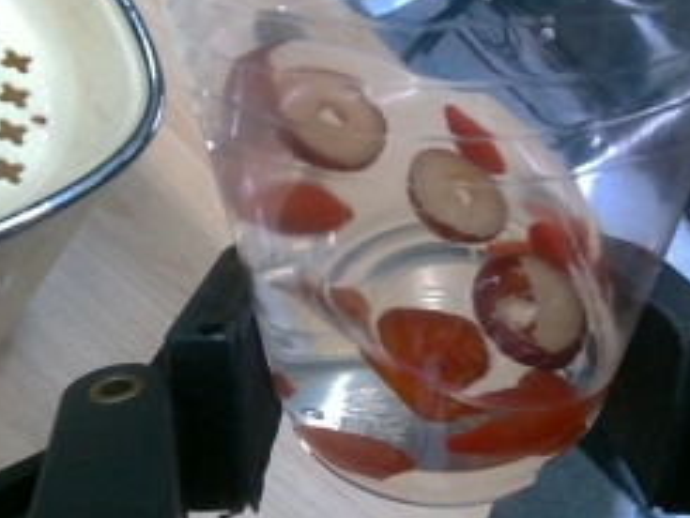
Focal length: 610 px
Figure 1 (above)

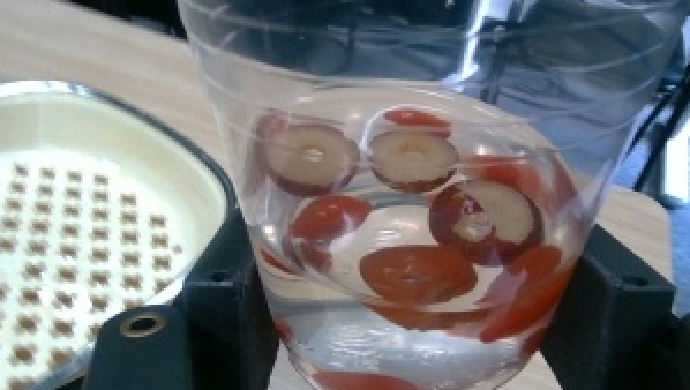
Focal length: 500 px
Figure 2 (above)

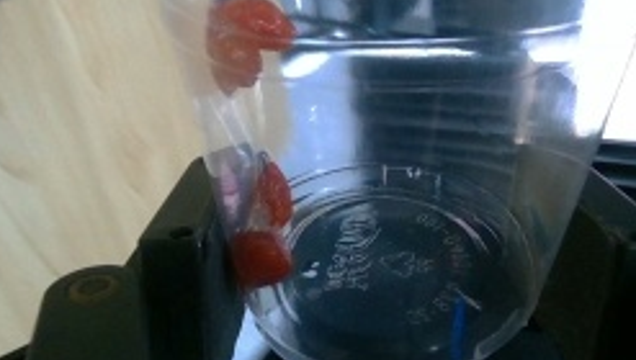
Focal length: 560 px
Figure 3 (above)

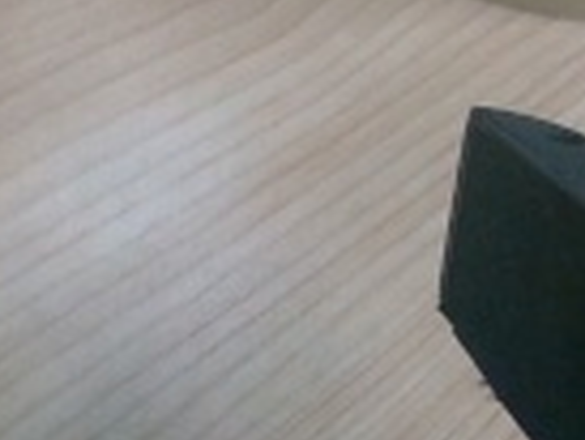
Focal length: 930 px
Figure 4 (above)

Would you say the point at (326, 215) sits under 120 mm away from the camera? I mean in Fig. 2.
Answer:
yes
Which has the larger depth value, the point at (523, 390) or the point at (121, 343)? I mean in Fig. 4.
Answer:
Farther: the point at (121, 343)
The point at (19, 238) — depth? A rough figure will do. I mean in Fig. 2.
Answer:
It's roughly 183 mm from the lens.
